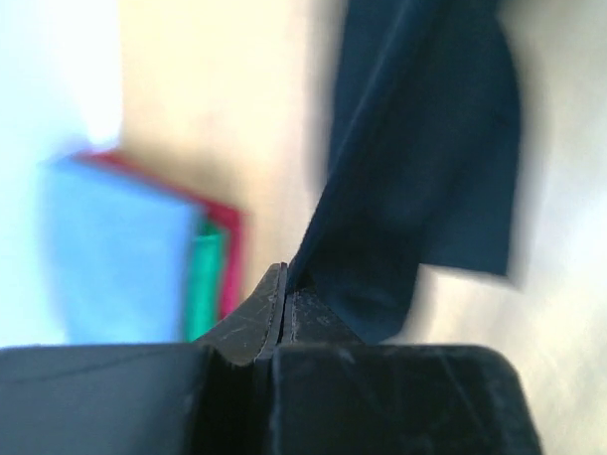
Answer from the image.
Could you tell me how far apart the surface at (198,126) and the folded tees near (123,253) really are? Straight line: 158 mm.
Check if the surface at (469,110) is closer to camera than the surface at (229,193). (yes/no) yes
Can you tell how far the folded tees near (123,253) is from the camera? Estimated at 409 mm.
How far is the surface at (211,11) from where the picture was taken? It's about 369 mm away.
